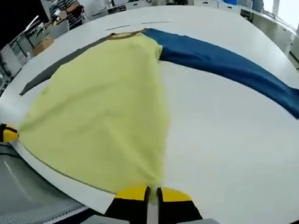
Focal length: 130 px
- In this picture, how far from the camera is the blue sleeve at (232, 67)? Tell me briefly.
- Measured from the camera, the blue sleeve at (232, 67) is 18.3 cm away.
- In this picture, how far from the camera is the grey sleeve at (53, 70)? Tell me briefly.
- Measured from the camera, the grey sleeve at (53, 70) is 34.7 cm away.
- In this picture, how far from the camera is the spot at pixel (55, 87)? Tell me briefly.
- Measured from the camera, the spot at pixel (55, 87) is 25.0 cm away.
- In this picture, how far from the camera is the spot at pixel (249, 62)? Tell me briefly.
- Measured from the camera, the spot at pixel (249, 62) is 18.6 cm away.
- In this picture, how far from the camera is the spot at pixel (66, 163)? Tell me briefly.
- Measured from the camera, the spot at pixel (66, 163) is 14.1 cm away.
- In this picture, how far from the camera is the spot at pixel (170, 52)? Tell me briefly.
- Measured from the camera, the spot at pixel (170, 52) is 23.5 cm away.
